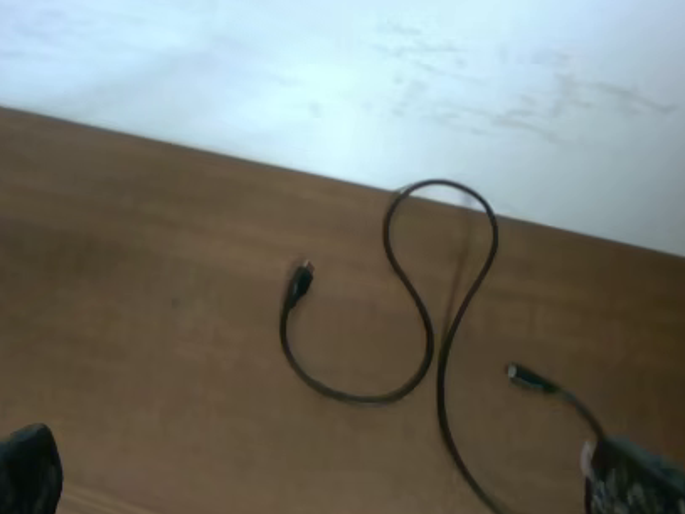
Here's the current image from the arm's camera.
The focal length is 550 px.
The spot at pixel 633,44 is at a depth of 17 inches.
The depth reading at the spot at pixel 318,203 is 25 inches.
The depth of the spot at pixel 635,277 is 24 inches.
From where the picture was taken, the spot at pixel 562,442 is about 20 inches away.
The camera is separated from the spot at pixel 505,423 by 20 inches.
